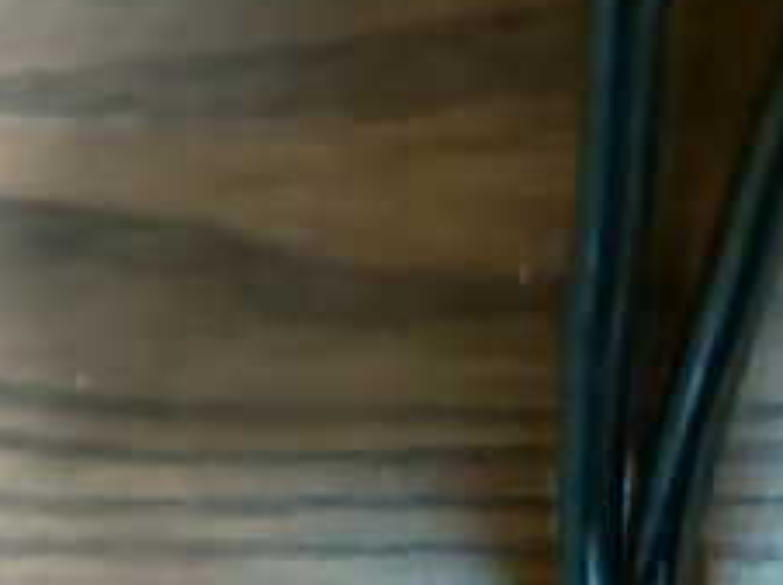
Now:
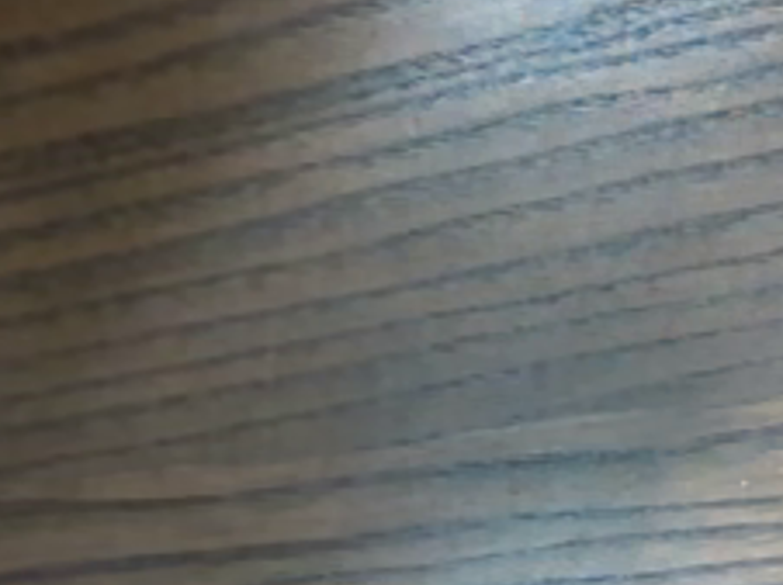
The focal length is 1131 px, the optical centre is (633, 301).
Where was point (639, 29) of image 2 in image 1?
out of view
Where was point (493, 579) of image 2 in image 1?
out of view
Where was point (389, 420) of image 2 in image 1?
out of view
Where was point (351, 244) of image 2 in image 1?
out of view
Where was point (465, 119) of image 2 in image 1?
out of view
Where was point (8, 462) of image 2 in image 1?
out of view
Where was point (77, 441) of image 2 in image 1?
out of view
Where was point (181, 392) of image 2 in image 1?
out of view
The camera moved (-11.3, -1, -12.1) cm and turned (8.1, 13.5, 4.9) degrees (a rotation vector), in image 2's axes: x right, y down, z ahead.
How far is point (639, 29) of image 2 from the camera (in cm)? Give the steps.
Match in image 1: out of view, so can't triangulate
Depth by eye ≈ 15.6 cm
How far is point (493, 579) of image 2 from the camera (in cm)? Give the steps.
Match in image 1: out of view, so can't triangulate
Depth by eye ≈ 17.8 cm
